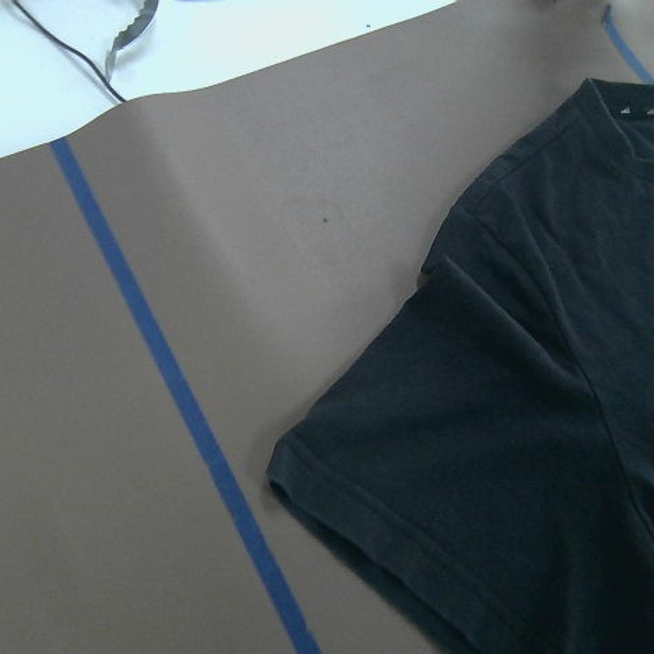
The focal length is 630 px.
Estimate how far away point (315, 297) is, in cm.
36.1
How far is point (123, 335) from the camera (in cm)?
33.5
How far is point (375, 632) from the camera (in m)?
0.299
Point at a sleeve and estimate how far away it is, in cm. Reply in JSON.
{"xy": [447, 459], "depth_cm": 33.4}
